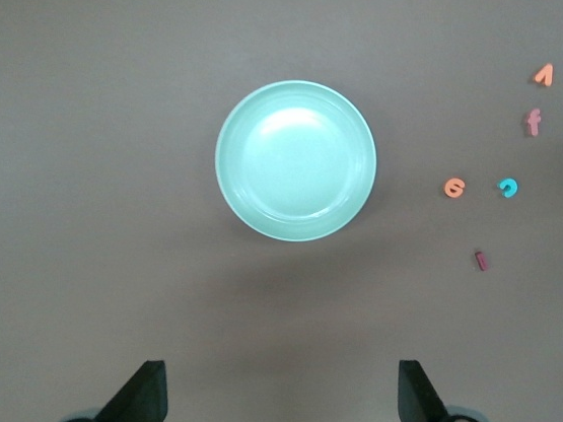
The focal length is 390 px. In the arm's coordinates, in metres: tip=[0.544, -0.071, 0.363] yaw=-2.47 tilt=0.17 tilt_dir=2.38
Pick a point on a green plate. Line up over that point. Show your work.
Green plate: at (295, 152)
Going straight down, the gripper lands at: (293, 199)
Error right in the image ≈ 0.005 m
Error up in the image ≈ 0.059 m
Image right, in the arm's axes = (cos(yaw), sin(yaw)) = (cos(-2.47), sin(-2.47)) = (-0.783, -0.622)
Image up, in the arm's axes = (-sin(yaw), cos(yaw)) = (0.622, -0.783)
Move = error right × image right + error up × image up = 0.005 × (-0.783, -0.622) + 0.059 × (0.622, -0.783) = (0.033, -0.049) m
Target = tip + move = (0.544, -0.071) + (0.033, -0.049) = (0.577, -0.120) m
Length of the move = √(0.033² + (-0.049)²) = 0.059 m
Lined up to begin with (within 0.02 m)? 0.059 ≥ 0.02, so no
